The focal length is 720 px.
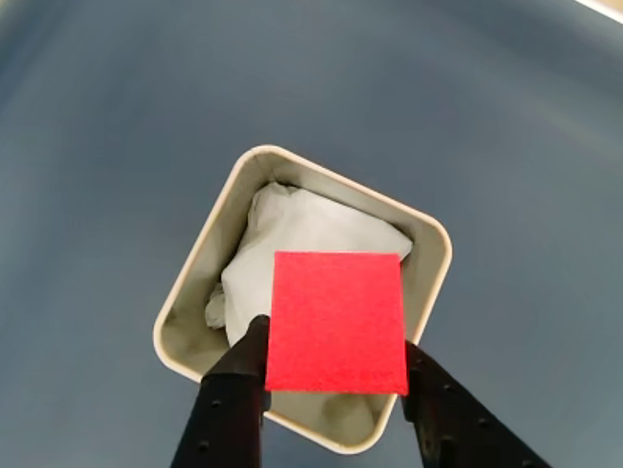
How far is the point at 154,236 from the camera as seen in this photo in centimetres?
24.6

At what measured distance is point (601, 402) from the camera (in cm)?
24.3

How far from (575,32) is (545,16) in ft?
0.043

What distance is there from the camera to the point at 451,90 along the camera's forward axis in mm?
257

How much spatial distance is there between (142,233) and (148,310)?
2.7 centimetres

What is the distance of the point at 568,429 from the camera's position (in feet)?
0.794

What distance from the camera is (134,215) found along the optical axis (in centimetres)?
24.6

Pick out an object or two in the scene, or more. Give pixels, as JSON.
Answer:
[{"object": "beige square box", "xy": [184, 305]}]

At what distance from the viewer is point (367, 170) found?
25.6 cm

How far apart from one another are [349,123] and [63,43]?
0.369 feet

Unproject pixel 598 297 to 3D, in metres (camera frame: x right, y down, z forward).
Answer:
(0.106, 0.025, 0.249)

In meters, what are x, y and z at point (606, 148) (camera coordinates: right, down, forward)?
(0.114, -0.031, 0.256)

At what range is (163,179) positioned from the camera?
249mm

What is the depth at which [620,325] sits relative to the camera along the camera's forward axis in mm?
247
